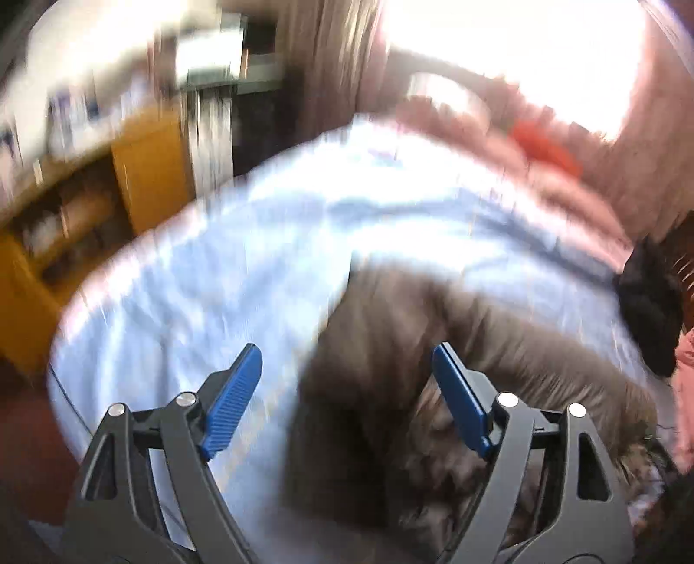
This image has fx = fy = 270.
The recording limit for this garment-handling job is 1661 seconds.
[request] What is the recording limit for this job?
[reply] The recording limit is 1661 seconds.
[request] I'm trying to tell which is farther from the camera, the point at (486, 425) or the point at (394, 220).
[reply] the point at (394, 220)
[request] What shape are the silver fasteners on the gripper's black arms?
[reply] Round
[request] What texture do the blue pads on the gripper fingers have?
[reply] Fine ridges
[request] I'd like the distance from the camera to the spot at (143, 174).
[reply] ~76.9 cm
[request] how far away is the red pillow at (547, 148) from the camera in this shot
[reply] ~95.4 cm
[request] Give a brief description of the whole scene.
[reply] A blurry view of a bedroom shows a bed with pale blue and pink bedding and a dark brown garment lying on it. Pink pillows and a red-orange item sit near a bright window with curtains, and wooden furniture holding small items stands on the left. Two black gripper fingers with blue pads reach in from the bottom.
